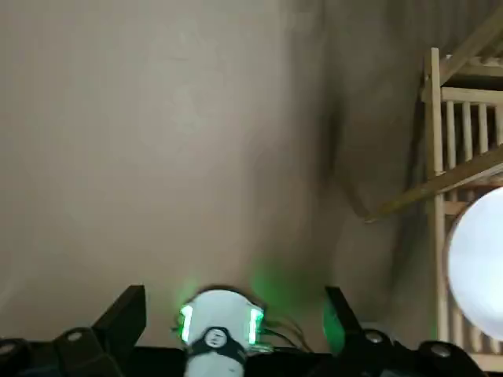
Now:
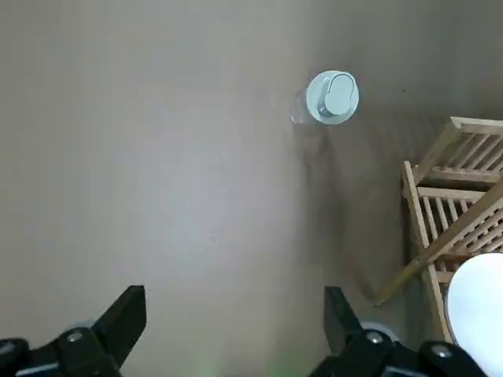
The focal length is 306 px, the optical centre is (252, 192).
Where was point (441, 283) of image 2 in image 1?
[447, 215]
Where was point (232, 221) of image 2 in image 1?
[200, 128]
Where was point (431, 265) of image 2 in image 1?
[440, 196]
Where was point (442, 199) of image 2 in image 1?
[473, 104]
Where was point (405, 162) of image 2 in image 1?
[433, 51]
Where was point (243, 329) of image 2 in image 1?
[222, 242]
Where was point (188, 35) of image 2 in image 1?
out of view
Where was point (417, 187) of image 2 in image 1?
[442, 88]
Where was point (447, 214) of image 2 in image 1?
[474, 122]
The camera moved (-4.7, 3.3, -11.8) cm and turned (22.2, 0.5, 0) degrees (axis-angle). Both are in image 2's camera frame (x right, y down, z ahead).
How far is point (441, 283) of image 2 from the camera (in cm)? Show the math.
In image 1: (447, 215)
Lens distortion: small
Without the rotation = (447, 215) rotated by (-22.2, -0.5, 0) degrees = (465, 344)
Shift in y = 344 - 283 = 61 px
Pixels from centre = 344 - 192 = 152 px
Depth = (focal length * move down - pixels from centre * move ahead) / shift = (306 * 3.3 - 152 * (-11.8)) / 61 = (1009.8 - (-1793.6)) / 61 = 2803.4 / 61 = 46.0 cm
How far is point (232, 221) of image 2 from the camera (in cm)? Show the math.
In image 1: (200, 128)
Lens distortion: small
Without the rotation = (200, 128) rotated by (-22.2, -0.5, 0) degrees = (197, 248)
Shift in x = 197 - 232 = -35 px
Pixels from centre = 197 - 252 = -55 px
Depth = (focal length * move right - pixels from centre * move ahead) / shift = (306 * (-4.7) - (-55) * (-11.8)) / (-35) = (-1438.2 - 649) / (-35) = -2087.2 / (-35) = 59.6 cm
